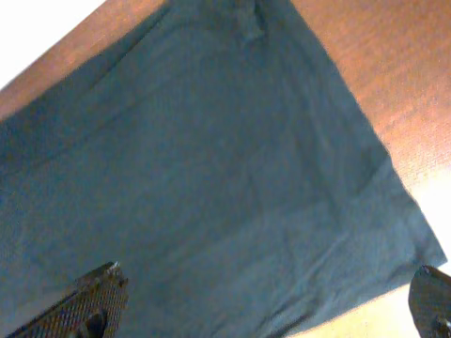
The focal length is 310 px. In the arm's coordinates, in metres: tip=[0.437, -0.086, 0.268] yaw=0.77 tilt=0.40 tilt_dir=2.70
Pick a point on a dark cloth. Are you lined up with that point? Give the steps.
Dark cloth: at (192, 165)
Spot straight below the gripper: (302, 185)
Offset right in the image ≈ -0.140 m
Offset up in the image ≈ 0.022 m
Image right, in the arm's axes = (cos(yaw), sin(yaw)) = (cos(0.77), sin(0.77)) = (0.718, 0.696)
Image up, in the arm's axes = (-sin(yaw), cos(yaw)) = (-0.696, 0.718)
Move = offset right × image right + offset up × image up = -0.140 × (0.718, 0.696) + 0.022 × (-0.696, 0.718) = (-0.116, -0.082) m
Target = tip + move = (0.437, -0.086) + (-0.116, -0.082) = (0.321, -0.168) m
Length of the move = √((-0.116)² + (-0.082)²) = 0.142 m
Lined up (within 0.02 m)? 0.142 ≥ 0.02, so no
